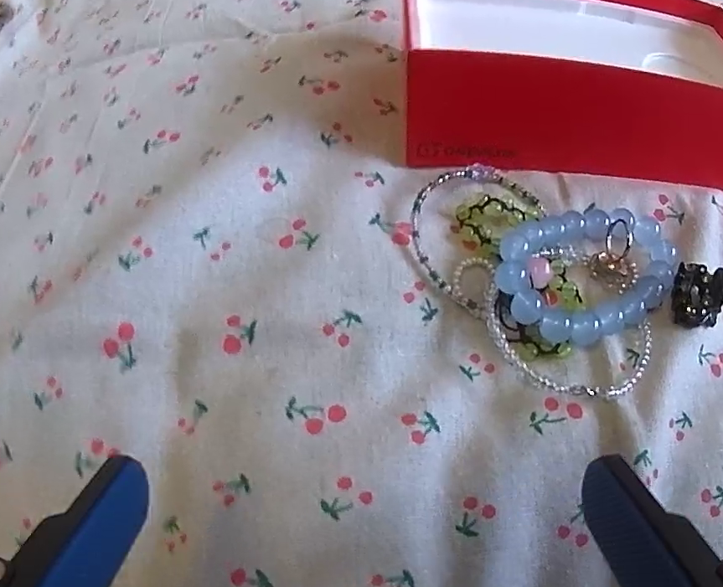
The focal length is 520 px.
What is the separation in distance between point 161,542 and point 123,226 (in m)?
0.125

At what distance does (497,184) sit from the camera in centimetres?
20.5

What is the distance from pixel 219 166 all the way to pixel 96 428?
11.2 cm

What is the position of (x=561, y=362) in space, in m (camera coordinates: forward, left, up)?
(0.163, -0.067, -0.023)

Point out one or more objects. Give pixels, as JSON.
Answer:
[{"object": "thin beaded chains", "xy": [584, 382]}]

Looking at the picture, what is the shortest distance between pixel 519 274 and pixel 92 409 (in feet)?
0.512

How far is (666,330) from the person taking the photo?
0.542 feet

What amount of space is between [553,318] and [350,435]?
76 millimetres

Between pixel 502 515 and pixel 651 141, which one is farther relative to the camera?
pixel 651 141

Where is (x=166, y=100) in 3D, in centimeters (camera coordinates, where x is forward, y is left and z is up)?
(24.2, 10.1, 10.1)

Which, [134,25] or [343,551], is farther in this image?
[134,25]

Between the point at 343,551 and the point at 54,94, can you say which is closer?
the point at 343,551

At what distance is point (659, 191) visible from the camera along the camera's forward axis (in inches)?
7.79

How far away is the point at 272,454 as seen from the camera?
0.150 metres

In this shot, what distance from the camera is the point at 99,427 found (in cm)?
15.8

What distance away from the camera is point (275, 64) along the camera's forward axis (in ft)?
0.799

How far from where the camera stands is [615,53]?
0.656ft

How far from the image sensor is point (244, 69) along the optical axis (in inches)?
9.75
